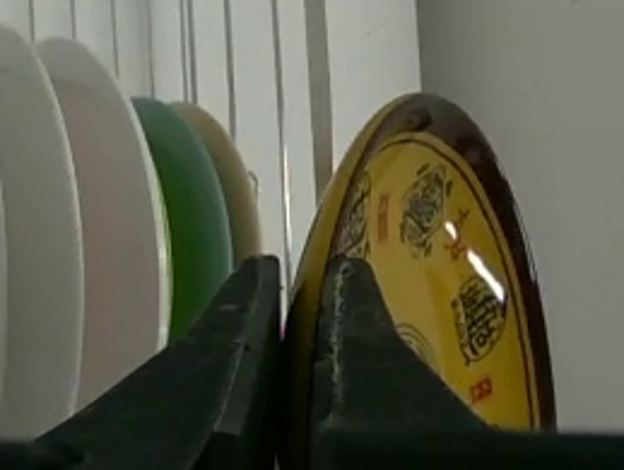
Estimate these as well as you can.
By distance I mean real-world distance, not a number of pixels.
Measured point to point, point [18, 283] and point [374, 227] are 151 millimeters apart.
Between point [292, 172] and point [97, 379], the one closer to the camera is point [97, 379].
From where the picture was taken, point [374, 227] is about 182 millimeters away.
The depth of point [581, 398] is 899 millimeters.
